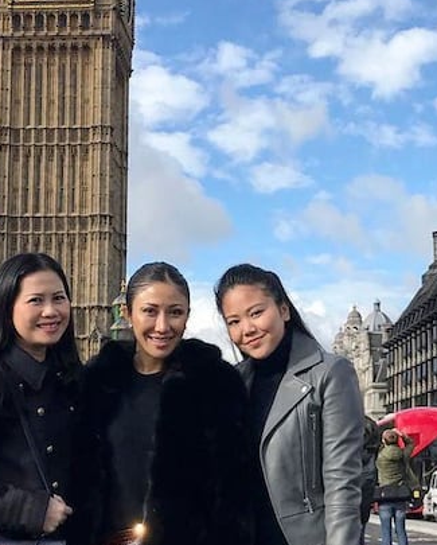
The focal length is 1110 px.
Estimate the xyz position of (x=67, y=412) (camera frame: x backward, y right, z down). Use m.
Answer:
(-3.18, -0.43, 0.40)

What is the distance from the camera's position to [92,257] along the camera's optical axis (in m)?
71.4

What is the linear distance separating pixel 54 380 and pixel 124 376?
8.1 inches

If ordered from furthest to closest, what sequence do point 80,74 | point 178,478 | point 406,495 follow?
1. point 80,74
2. point 406,495
3. point 178,478

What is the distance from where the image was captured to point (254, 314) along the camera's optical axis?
344cm

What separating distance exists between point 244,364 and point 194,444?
0.58 meters

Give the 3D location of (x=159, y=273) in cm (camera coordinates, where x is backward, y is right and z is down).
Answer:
(-328, -18, 0)

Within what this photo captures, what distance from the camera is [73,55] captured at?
73.7 m

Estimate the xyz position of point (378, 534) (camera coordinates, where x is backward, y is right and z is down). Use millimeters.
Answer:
(-25171, 3627, 5958)

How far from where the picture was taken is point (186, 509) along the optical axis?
3.01 metres

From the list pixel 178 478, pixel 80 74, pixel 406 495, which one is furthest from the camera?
pixel 80 74

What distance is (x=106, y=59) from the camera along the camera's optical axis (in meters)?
73.2

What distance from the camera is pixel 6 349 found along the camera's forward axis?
3191mm

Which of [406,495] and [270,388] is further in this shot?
[406,495]

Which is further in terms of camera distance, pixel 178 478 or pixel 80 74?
pixel 80 74

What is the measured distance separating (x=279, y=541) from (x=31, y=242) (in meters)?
69.3

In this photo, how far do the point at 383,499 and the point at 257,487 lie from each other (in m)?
9.66

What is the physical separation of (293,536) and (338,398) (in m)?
0.42

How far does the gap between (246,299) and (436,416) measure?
3284 cm

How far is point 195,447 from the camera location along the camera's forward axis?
10.00 ft

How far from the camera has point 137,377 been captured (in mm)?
3227

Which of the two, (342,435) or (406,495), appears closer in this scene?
(342,435)

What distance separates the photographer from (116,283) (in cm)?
7462
